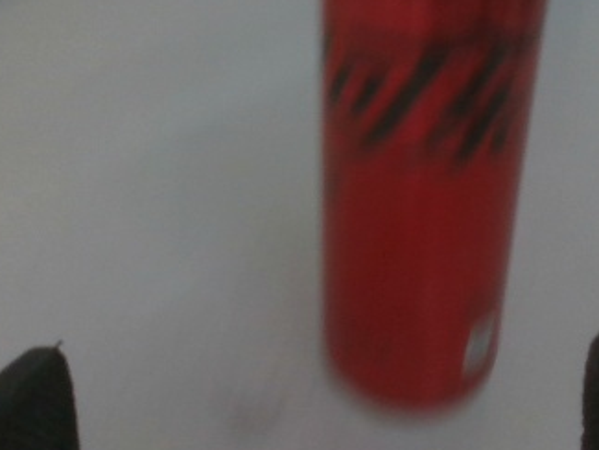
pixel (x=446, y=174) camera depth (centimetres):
21.4
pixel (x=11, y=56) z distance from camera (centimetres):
49.6
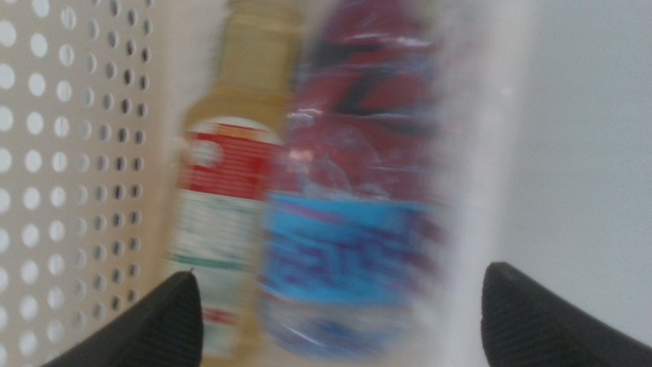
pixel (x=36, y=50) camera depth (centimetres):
17.7
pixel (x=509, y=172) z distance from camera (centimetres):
28.5
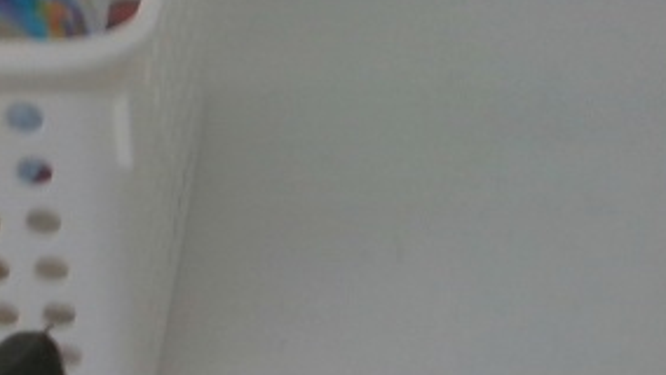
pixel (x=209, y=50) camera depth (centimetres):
56.8
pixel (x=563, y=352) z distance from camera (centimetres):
37.8
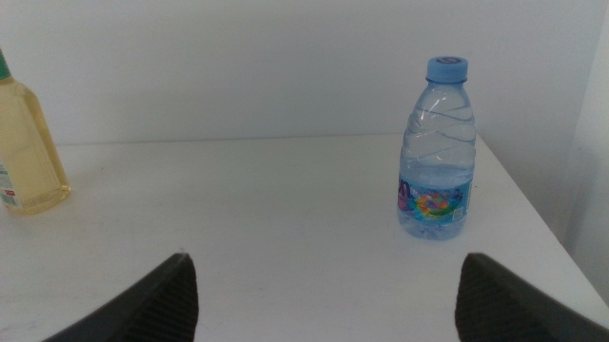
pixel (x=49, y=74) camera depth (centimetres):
62.3
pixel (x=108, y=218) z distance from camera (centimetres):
47.5
